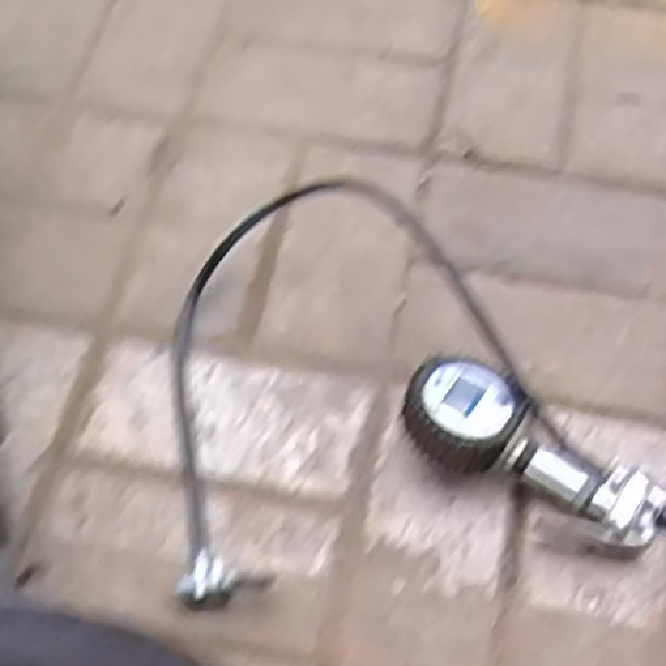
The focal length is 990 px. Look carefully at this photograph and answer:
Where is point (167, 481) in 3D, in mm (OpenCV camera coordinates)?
(-105, 94, 630)

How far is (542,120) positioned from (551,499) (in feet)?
1.06

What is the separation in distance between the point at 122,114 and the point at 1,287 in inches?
7.34

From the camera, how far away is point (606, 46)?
2.614ft

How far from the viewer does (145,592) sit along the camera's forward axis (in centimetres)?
58.9

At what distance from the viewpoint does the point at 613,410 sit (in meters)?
0.66

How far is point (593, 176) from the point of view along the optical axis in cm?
75.0

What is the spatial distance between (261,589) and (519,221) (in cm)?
32.8

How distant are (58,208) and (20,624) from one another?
1.320 ft

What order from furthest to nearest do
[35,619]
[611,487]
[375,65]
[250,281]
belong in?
[375,65]
[250,281]
[611,487]
[35,619]

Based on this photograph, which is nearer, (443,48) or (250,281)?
(250,281)

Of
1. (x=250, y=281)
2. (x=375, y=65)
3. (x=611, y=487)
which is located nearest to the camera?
(x=611, y=487)

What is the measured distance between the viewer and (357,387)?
26.09 inches

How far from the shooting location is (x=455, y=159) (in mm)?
764

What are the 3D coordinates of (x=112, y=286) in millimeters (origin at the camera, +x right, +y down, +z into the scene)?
(-157, -33, 717)

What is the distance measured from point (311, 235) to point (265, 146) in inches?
3.87

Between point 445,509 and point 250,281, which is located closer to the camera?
point 445,509

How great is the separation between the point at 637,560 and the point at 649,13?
47.7 cm

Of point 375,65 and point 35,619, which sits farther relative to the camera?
point 375,65

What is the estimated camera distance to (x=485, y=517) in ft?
2.00

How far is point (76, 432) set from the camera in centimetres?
65.3

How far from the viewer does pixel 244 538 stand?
0.61 metres

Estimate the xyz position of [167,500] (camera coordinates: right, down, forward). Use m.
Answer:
(-0.104, 0.106, 0.623)
